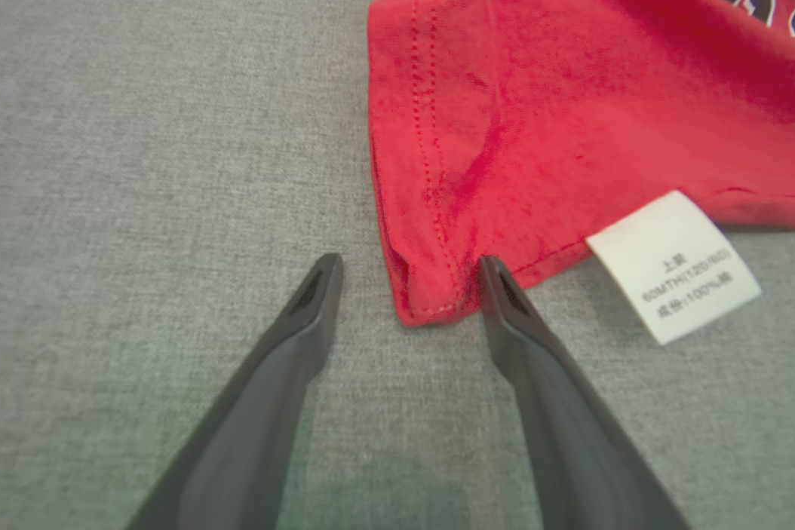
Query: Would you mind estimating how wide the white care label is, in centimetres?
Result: 2.6cm.
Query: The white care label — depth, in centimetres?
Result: 8.9cm.
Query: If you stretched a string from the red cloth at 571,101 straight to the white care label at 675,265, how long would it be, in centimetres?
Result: 7.0cm.
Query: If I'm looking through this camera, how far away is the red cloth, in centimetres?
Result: 13.0cm.
